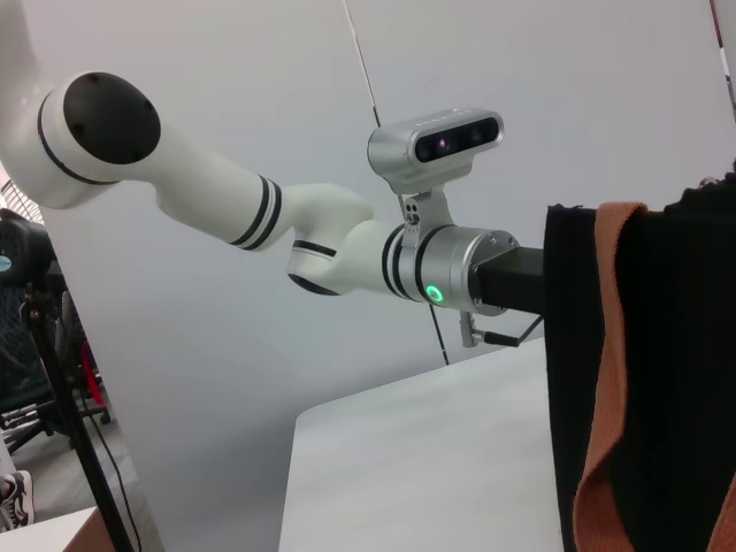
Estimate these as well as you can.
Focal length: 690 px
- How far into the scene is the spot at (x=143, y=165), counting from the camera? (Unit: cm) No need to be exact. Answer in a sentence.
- From the lens, the spot at (x=143, y=165) is about 50 cm away.
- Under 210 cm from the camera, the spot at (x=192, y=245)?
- yes
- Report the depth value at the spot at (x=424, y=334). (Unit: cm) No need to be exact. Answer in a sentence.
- Along the camera's viewing axis, the spot at (x=424, y=334) is 88 cm out.
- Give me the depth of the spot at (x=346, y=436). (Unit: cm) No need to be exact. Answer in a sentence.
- In camera coordinates, the spot at (x=346, y=436) has a depth of 76 cm.
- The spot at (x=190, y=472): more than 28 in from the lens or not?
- yes
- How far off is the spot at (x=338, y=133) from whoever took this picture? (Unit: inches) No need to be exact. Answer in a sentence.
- From where the picture was taken, the spot at (x=338, y=133) is about 32 in away.
